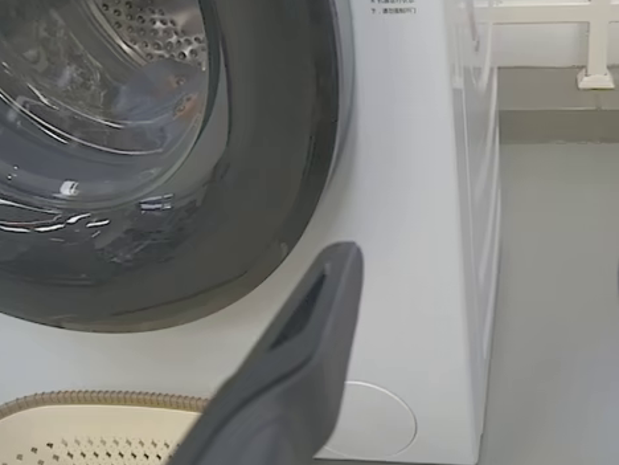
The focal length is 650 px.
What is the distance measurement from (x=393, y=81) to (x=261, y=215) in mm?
123

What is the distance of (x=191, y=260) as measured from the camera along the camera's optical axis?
1.601 feet

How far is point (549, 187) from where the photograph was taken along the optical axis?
1028 mm

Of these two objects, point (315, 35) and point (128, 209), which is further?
point (128, 209)

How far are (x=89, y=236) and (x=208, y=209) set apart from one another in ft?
0.35

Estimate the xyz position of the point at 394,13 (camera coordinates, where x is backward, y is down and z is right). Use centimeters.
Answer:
(-38.8, -13.3, 5.1)

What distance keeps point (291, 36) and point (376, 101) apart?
0.08 m

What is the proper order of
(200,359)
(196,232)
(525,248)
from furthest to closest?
(525,248), (200,359), (196,232)

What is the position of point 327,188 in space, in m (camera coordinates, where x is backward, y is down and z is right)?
(-0.435, -0.028, 0.013)

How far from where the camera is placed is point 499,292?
0.82 m

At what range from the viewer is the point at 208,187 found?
464mm

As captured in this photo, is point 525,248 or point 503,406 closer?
point 503,406

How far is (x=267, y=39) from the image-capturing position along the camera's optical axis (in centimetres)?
38.1

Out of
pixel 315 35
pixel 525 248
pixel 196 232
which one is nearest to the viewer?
pixel 315 35

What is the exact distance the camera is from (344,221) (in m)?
0.49

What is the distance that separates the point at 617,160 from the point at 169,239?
33.74 inches

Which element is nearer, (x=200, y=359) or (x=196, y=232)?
(x=196, y=232)

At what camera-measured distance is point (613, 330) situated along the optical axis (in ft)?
2.39

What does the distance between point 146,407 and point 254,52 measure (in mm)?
352

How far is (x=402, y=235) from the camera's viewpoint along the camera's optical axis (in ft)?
1.56

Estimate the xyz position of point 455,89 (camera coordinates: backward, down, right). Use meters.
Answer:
(-0.420, -0.094, 0.096)

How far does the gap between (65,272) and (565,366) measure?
50.0 cm

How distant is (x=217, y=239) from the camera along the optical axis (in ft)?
1.55
